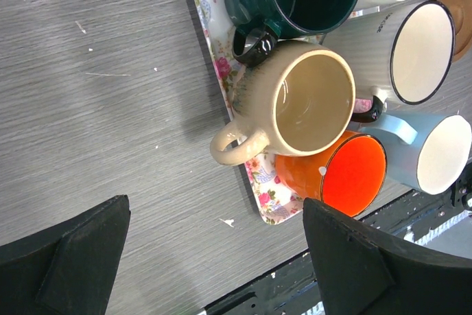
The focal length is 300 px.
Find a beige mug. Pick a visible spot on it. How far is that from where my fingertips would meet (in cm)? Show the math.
Where the fingertips would meet: at (215, 202), depth ≈ 14.9 cm
Beige mug: at (293, 92), depth ≈ 29.8 cm
Ahead = object depth − fingertip depth = 29.8 − 14.9 = 14.9 cm
Right of the fingertips ≈ 7.7 cm
Down from the fingertips ≈ -9.2 cm
Total distance = √(ahead² + right² + down²) = √(14.9² + 7.7² + (-9.2)²) = 19.1 cm
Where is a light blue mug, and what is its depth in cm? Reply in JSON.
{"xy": [425, 138], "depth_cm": 27.8}
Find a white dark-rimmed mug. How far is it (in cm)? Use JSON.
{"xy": [394, 42], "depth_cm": 24.6}
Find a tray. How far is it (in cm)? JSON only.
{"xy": [279, 202], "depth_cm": 37.3}
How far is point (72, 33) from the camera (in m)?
0.239
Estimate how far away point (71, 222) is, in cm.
10.6
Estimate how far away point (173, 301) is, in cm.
35.4
